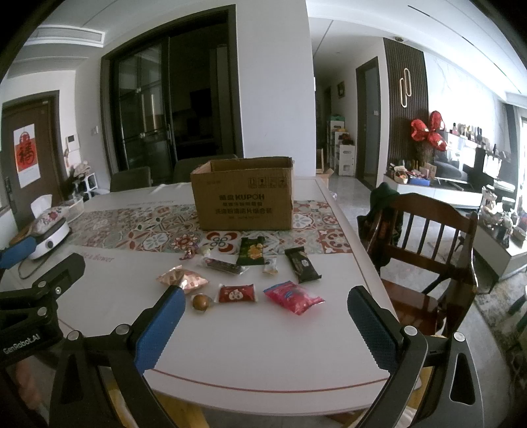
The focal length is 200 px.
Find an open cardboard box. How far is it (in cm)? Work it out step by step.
Location: (244, 196)
Edges: (192, 193), (292, 193)
Span in pixels = 292 - 192 = 100 px
True span ~ 22.8 cm
Distance = focal length * true span / span in pixels = 200 * 22.8 / 100 = 45.6 cm
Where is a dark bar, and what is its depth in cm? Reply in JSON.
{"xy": [224, 266], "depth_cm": 35.4}
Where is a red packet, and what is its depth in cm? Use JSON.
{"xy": [236, 293], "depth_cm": 29.3}
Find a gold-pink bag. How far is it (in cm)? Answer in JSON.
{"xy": [183, 279], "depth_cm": 29.7}
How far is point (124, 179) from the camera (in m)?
0.999
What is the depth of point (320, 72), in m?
3.432
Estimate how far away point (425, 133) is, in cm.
176.4
